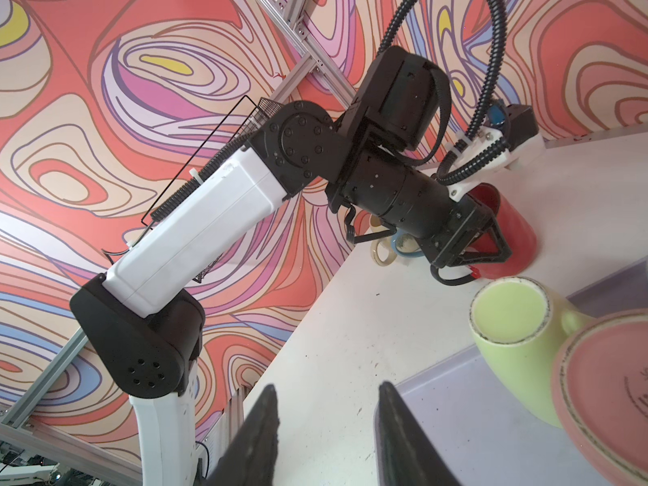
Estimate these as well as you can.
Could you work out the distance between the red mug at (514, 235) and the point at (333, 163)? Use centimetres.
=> Approximately 23.0 centimeters
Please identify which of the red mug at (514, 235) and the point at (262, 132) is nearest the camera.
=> The point at (262, 132)
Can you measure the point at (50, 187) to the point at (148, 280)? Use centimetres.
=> Approximately 52.3 centimeters
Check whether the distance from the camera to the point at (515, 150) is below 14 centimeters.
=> No
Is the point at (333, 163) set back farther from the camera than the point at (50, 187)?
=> No
